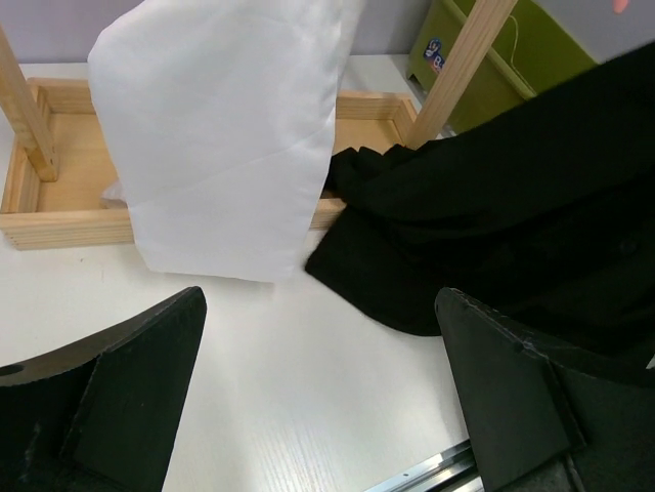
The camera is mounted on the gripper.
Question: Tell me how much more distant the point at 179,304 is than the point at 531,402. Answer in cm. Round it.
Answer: 4 centimetres

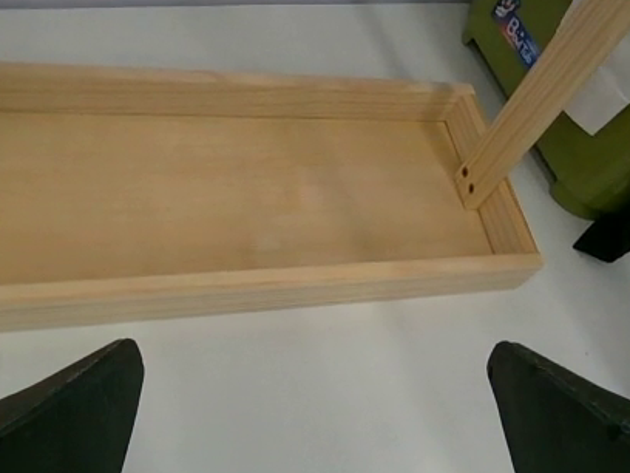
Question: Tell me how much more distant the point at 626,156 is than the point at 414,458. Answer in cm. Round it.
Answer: 11 centimetres

